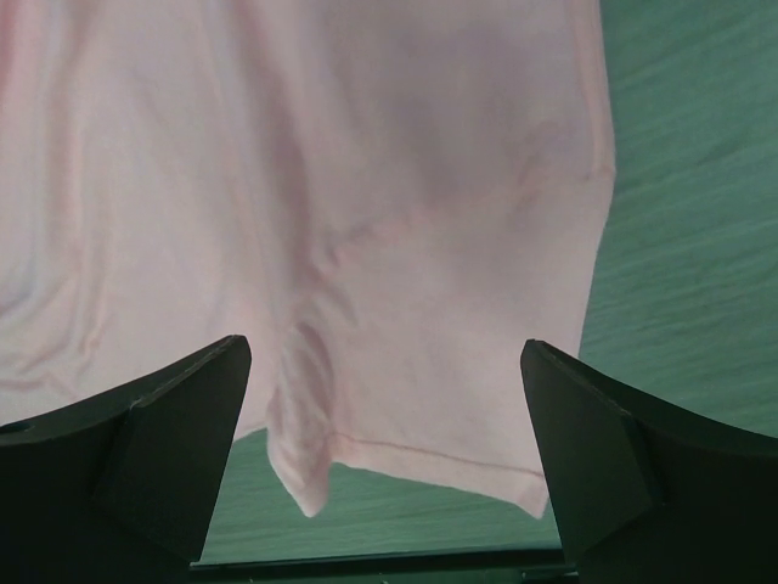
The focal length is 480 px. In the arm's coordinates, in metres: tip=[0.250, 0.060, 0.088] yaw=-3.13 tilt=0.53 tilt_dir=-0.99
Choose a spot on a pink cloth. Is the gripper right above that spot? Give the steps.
Pink cloth: pixel (360, 185)
Spot straight below the gripper: (436, 262)
Error right in the image ≈ -0.036 m
Error up in the image ≈ 0.032 m
Image right, in the arm's axes = (cos(yaw), sin(yaw)) = (cos(-3.13), sin(-3.13)) = (-1.000, -0.012)
Image up, in the arm's axes = (-sin(yaw), cos(yaw)) = (0.012, -1.000)
Move = error right · image right + error up · image up = -0.036 · (-1.000, -0.012) + 0.032 · (0.012, -1.000) = (0.036, -0.032) m
Goal = tip + move = (0.250, 0.060) + (0.036, -0.032) = (0.286, 0.028) m
Distance to move = √(0.036² + (-0.032)²) = 0.048 m
Lined up (within 0.02 m)? 0.048 ≥ 0.02, so no
